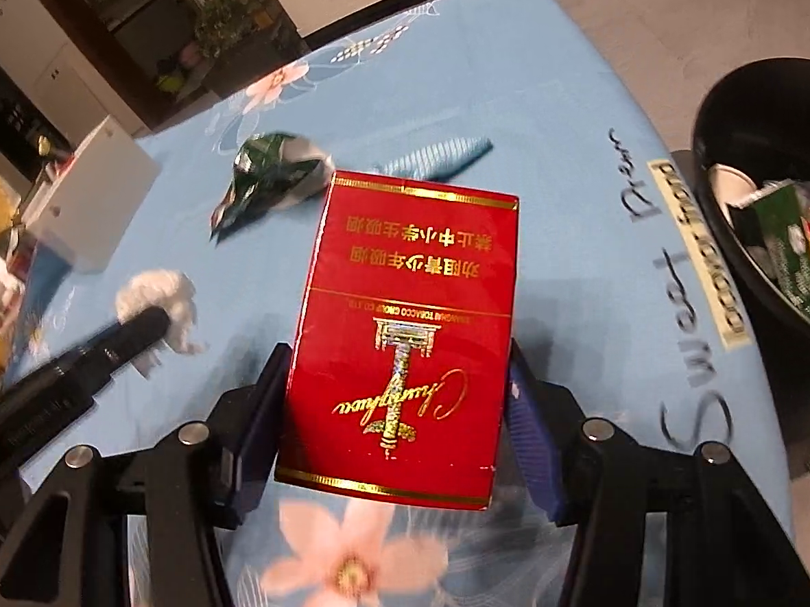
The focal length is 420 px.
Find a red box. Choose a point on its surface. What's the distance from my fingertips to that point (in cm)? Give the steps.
Where the fingertips would meet: pixel (403, 359), depth ≈ 12.9 cm
Red box: pixel (399, 367), depth ≈ 10.2 cm
Forward = object depth - fingertip depth = 10.2 - 12.9 = -2.7 cm
Right of the fingertips ≈ -0.1 cm
Down from the fingertips ≈ -0.6 cm
Distance = sqrt(forward^2 + right^2 + down^2) = sqrt((-2.7)^2 + (-0.1)^2 + (-0.6)^2) = 2.8 cm
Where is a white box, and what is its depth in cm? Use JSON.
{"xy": [79, 216], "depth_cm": 42.2}
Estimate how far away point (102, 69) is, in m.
2.096
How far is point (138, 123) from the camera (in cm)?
243.8
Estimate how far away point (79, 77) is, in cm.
206.5
